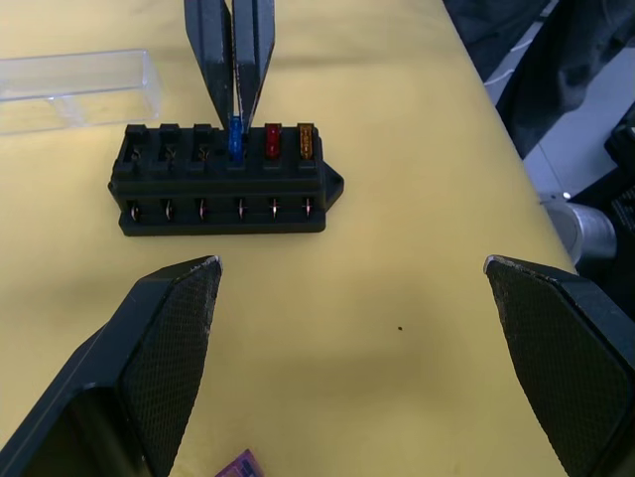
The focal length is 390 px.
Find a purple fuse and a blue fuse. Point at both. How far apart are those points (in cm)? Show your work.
Purple fuse: at (248, 461), depth ≈ 13.0 cm
Blue fuse: at (234, 148), depth ≈ 16.2 cm
Offset across the image ≈ 11.2 cm
Depth offset = 16.2 - 13.0 = 3.2 cm
Straight-line distance = √(offset across the image² + depth offset²) = √(11.2² + 3.2²) = 11.6 cm
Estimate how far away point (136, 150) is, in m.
0.17
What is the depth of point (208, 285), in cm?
9.5
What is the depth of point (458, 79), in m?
0.26
